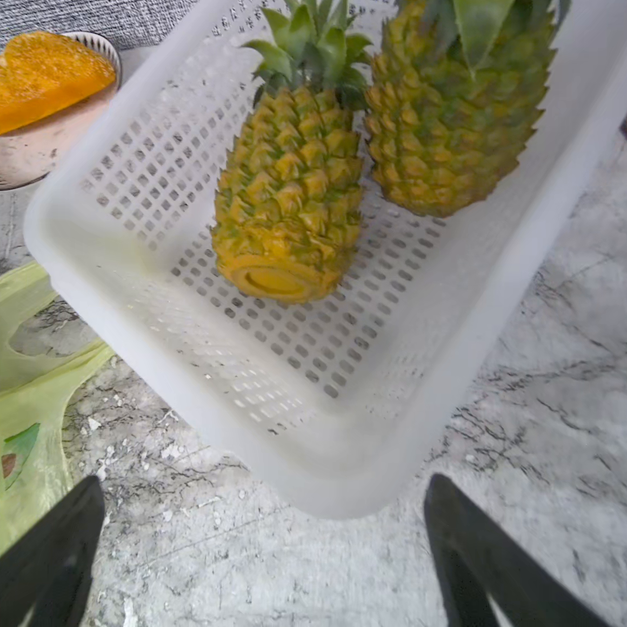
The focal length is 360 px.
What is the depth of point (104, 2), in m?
0.439
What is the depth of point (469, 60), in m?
0.161
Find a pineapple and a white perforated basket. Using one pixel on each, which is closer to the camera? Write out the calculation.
Pineapple: at (286, 229), depth ≈ 19.7 cm
White perforated basket: at (326, 387), depth ≈ 25.6 cm
Comparison: 19.7 < 25.6
Closer: pineapple
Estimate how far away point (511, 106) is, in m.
0.189
